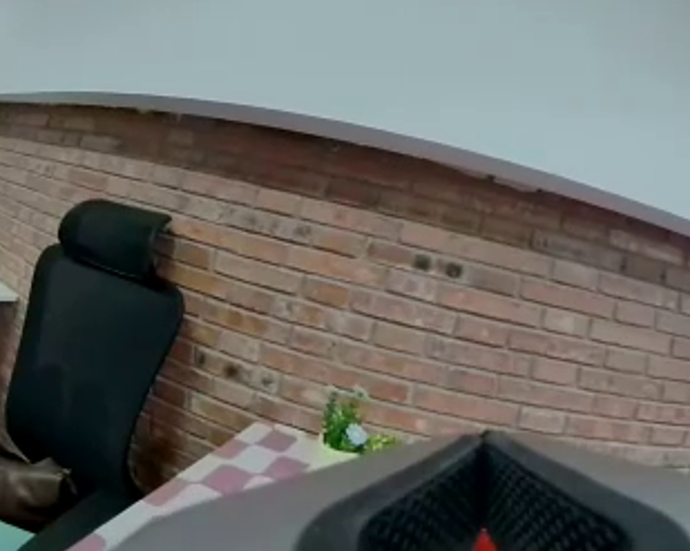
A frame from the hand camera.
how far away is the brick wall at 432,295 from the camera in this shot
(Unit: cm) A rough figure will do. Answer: around 73 centimetres
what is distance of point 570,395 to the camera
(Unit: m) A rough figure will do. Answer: around 0.62 metres
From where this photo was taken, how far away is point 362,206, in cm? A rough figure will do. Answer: around 79 centimetres
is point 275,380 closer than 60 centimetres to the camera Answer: no
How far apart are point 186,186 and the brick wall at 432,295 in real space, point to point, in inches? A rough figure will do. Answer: around 28 inches
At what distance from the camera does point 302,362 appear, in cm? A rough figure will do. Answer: around 80 centimetres
